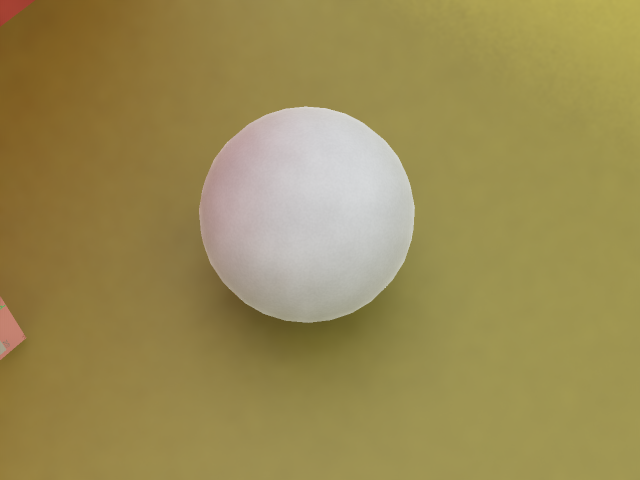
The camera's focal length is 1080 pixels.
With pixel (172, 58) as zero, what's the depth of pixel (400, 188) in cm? -8.6 cm.
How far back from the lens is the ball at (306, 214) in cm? 31.0 cm.
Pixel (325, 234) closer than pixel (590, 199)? Yes.
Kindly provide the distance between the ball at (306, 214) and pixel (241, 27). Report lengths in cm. 13.6 cm.
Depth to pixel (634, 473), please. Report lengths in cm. 34.2 cm.
